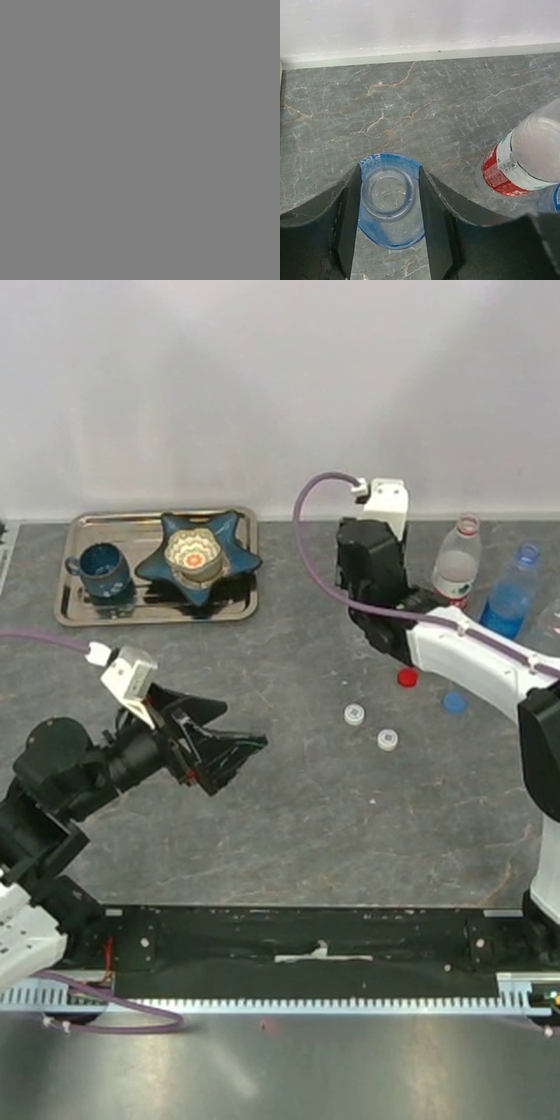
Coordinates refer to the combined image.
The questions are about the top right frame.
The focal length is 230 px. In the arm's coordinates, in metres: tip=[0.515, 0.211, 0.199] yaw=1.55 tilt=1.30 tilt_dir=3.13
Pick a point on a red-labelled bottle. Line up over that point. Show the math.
Red-labelled bottle: pixel (534, 151)
Going straight down, the gripper lands at: (395, 210)
Gap right in the image ≈ 0.117 m
Gap up in the image ≈ 0.024 m
Image right, in the arm's axes = (cos(yaw), sin(yaw)) = (cos(1.55), sin(1.55)) = (0.021, 1.000)
Image up, in the arm's axes = (-sin(yaw), cos(yaw)) = (-1.000, 0.021)
Move = gap right × image right + gap up × image up = 0.117 × (0.021, 1.000) + 0.024 × (-1.000, 0.021) = (-0.022, 0.118) m
Goal = tip + move = (0.515, 0.211) + (-0.022, 0.118) = (0.493, 0.329) m
Distance to move = √((-0.022)² + 0.118²) = 0.120 m
Lined up before the move (within 0.02 m)? 0.120 ≥ 0.02, so no
